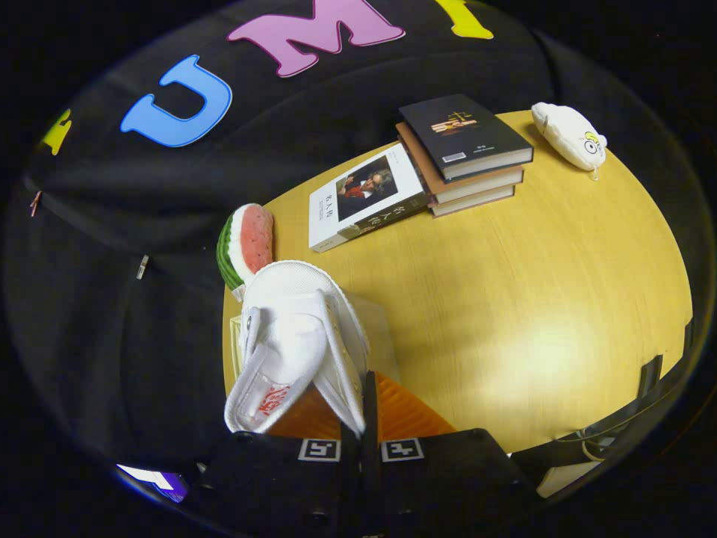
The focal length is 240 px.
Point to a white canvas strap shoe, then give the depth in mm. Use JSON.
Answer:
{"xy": [295, 336], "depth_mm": 144}

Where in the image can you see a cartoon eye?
(591, 148)

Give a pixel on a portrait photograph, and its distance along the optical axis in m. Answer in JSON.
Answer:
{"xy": [366, 195], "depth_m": 0.453}

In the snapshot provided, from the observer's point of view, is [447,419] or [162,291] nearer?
[447,419]

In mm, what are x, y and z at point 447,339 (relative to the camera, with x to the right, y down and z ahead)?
(137, 124, 348)

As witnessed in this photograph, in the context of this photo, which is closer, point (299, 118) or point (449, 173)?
point (449, 173)

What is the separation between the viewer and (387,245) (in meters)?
0.463

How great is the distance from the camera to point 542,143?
365mm

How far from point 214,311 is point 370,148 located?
93.7cm

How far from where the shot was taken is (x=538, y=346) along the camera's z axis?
0.896ft

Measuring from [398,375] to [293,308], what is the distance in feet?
0.926

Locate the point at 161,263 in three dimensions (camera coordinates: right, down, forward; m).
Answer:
(-0.819, -0.038, 0.779)

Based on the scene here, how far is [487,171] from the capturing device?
1.054ft

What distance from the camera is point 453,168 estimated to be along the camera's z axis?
1.064 feet

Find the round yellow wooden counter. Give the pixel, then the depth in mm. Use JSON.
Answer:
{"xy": [534, 298], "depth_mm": 302}

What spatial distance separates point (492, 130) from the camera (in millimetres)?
306

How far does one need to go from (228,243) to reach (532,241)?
0.619m

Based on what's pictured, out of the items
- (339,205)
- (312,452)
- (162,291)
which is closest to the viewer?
(312,452)

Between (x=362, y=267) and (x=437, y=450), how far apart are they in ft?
1.388

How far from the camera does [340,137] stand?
62.5 cm

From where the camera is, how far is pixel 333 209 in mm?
500
